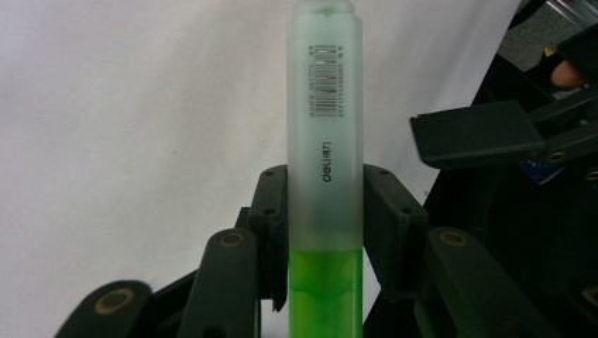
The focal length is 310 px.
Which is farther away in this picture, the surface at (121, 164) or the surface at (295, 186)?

the surface at (121, 164)

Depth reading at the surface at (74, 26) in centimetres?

15.3 cm

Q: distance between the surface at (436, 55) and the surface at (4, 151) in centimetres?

24.4 cm

